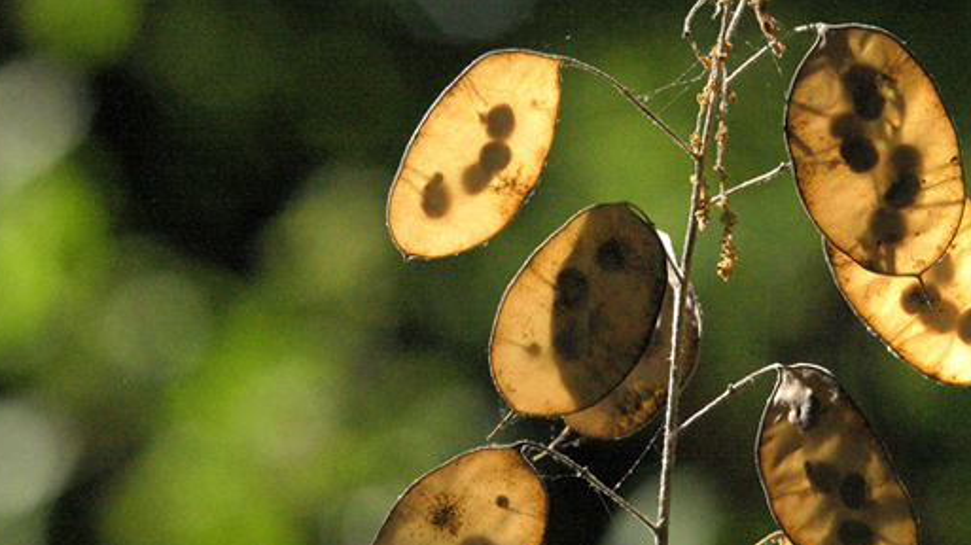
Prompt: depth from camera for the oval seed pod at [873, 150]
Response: around 28.4 cm

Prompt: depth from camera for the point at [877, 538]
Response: around 28.7 cm

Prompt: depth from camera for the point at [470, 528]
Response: around 30.9 cm

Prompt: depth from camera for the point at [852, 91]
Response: around 28.3 cm

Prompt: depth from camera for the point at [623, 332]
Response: around 29.0 cm

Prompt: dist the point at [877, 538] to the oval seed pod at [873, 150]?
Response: around 6.4 cm

